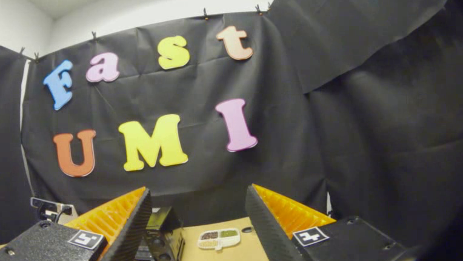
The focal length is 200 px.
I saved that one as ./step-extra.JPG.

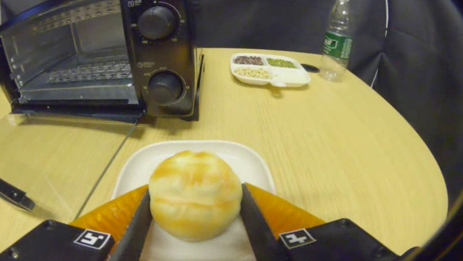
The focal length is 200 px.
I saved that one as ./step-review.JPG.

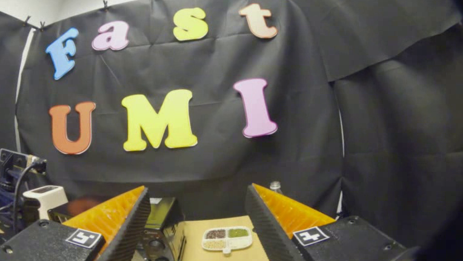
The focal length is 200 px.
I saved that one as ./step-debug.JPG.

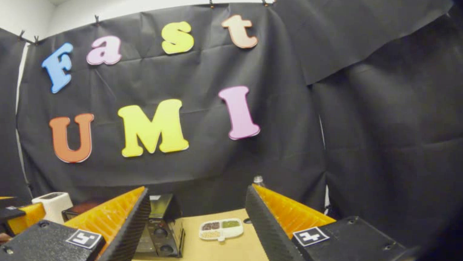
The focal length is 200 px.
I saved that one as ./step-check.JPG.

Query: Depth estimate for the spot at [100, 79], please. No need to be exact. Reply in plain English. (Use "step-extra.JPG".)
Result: About 38 inches.
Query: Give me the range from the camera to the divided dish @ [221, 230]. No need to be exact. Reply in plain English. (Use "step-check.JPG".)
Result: It's about 25 inches away.
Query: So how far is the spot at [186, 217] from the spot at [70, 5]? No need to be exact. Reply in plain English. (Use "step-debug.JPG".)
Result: They're about 108 inches apart.
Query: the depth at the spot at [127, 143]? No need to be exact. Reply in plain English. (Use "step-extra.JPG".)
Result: It's roughly 37 inches from the lens.
